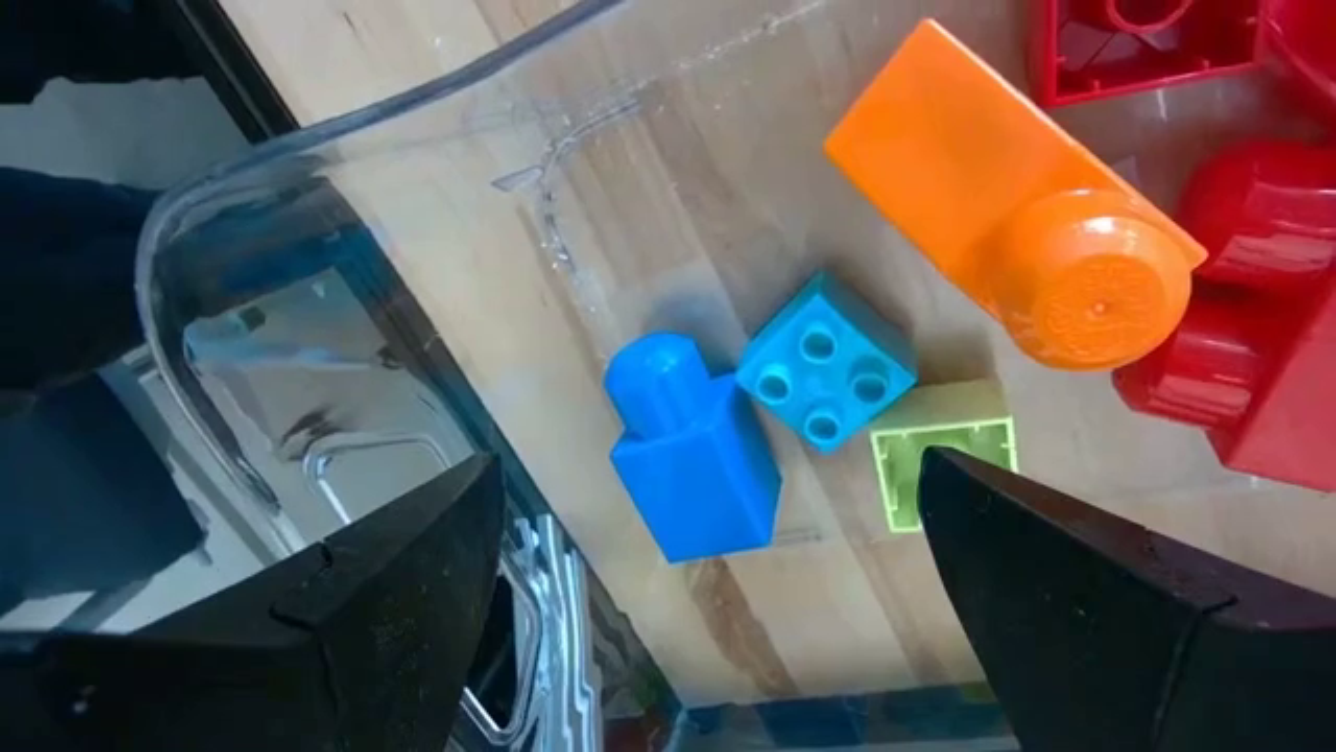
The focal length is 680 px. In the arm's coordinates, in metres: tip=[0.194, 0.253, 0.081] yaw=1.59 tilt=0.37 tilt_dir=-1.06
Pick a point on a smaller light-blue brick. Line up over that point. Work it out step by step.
Smaller light-blue brick: at (827, 368)
Going straight down, the gripper lands at: (798, 319)
Error right in the image ≈ 0.008 m
Error up in the image ≈ -0.011 m
Image right, in the arm's axes = (cos(yaw), sin(yaw)) = (cos(1.59), sin(1.59)) = (-0.019, 1.000)
Image up, in the arm's axes = (-sin(yaw), cos(yaw)) = (-1.000, -0.019)
Move = error right × image right + error up × image up = 0.008 × (-0.019, 1.000) + (-0.011) × (-1.000, -0.019) = (0.011, 0.008) m
New position = tip + move = (0.194, 0.253) + (0.011, 0.008) = (0.205, 0.261) m
Distance to move = √(0.011² + 0.008²) = 0.014 m
Lined up already (within 0.02 m)? 0.014 < 0.02, so yes
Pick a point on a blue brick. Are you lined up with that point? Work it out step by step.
Blue brick: at (694, 460)
Going straight down, the gripper lands at: (798, 319)
Error right in the image ≈ -0.022 m
Error up in the image ≈ -0.038 m
Image right, in the arm's axes = (cos(yaw), sin(yaw)) = (cos(1.59), sin(1.59)) = (-0.019, 1.000)
Image up, in the arm's axes = (-sin(yaw), cos(yaw)) = (-1.000, -0.019)
Move = error right × image right + error up × image up = -0.022 × (-0.019, 1.000) + (-0.038) × (-1.000, -0.019) = (0.038, -0.021) m
New position = tip + move = (0.194, 0.253) + (0.038, -0.021) = (0.232, 0.232) m
Distance to move = √(0.038² + (-0.021)²) = 0.043 m
Lined up (within 0.02 m)? 0.043 ≥ 0.02, so no
